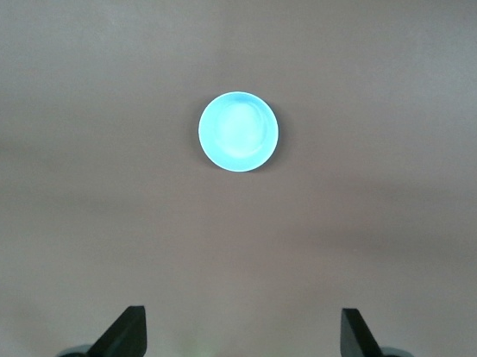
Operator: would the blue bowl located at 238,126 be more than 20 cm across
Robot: no
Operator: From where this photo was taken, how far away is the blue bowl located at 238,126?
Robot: approximately 21.2 in
